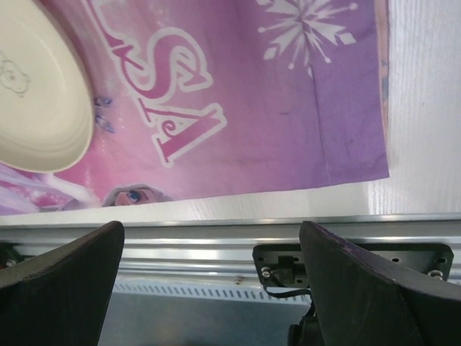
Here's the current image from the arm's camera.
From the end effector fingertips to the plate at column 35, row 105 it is 246 mm.
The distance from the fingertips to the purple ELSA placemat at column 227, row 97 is 132 mm.
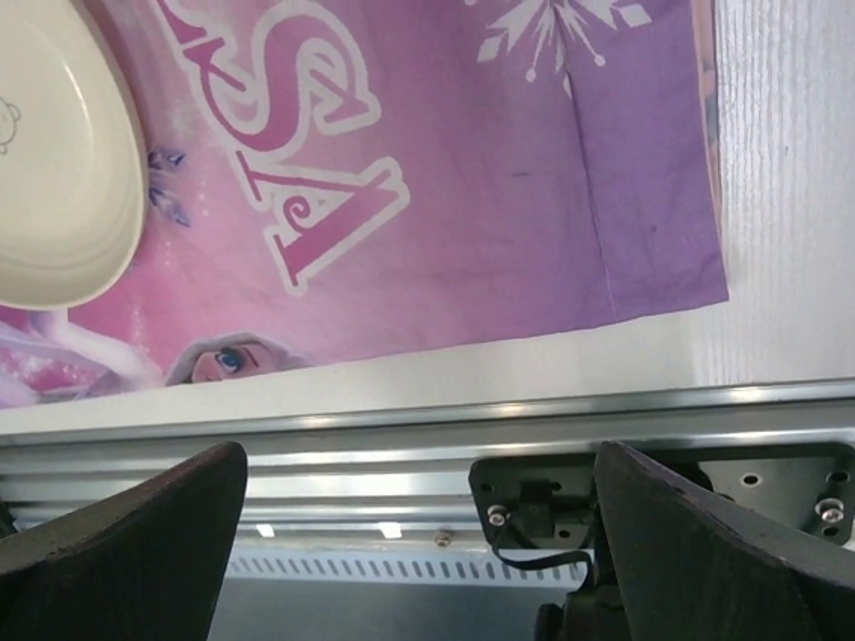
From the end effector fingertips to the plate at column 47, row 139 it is 253 mm.
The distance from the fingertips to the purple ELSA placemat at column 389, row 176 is 150 mm.
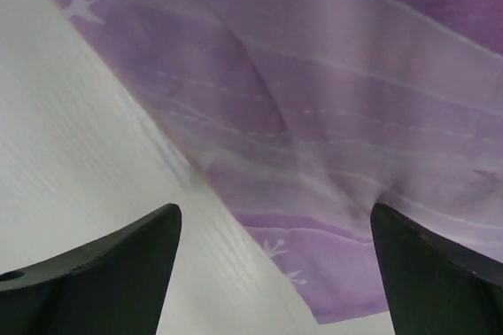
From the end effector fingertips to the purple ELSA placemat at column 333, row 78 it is 61 mm.
